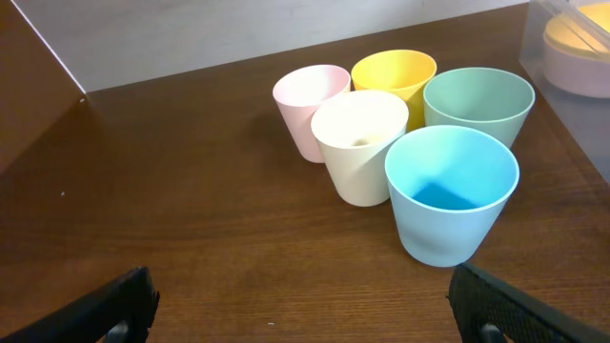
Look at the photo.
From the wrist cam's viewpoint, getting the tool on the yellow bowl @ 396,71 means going up.
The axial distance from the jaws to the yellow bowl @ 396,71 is 264 millimetres.
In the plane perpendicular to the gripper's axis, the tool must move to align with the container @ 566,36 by 244 millimetres right and 60 millimetres up.
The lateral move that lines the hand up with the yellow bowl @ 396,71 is 94 millimetres right.
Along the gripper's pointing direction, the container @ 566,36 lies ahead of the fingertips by 244 millimetres.
